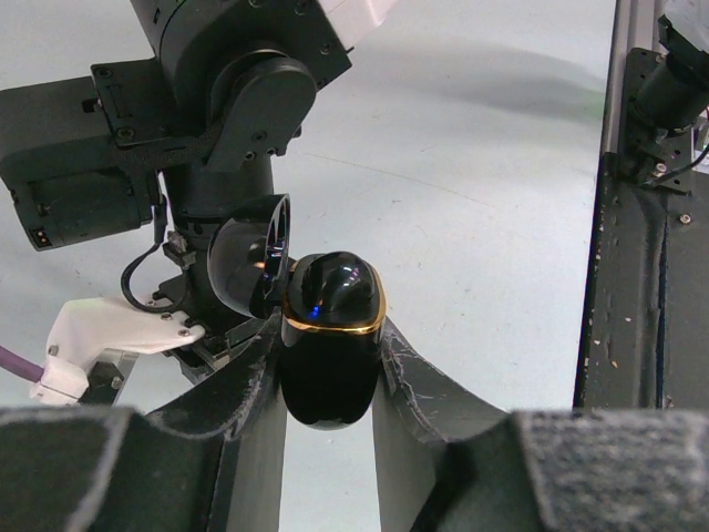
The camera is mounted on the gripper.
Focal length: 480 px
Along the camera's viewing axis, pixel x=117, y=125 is 19.0 cm out.
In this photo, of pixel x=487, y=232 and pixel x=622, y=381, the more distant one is pixel x=487, y=232.
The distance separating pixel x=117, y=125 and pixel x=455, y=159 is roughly 35.7 cm.
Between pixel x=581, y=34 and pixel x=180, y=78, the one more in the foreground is pixel x=180, y=78.
